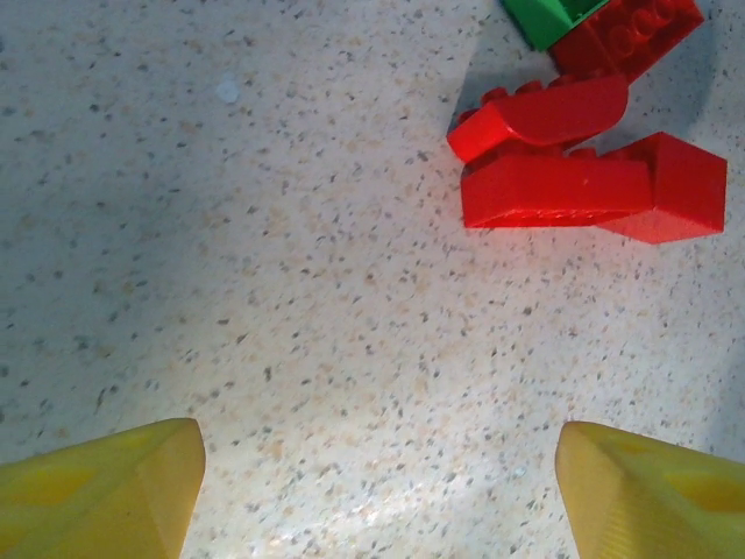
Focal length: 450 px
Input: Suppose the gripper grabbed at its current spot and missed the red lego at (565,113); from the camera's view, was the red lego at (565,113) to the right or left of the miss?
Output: right
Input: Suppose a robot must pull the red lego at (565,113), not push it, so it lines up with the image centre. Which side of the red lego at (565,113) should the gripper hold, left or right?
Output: left
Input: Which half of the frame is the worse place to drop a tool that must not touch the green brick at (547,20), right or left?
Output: right
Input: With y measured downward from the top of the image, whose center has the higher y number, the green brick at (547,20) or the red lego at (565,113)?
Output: the red lego
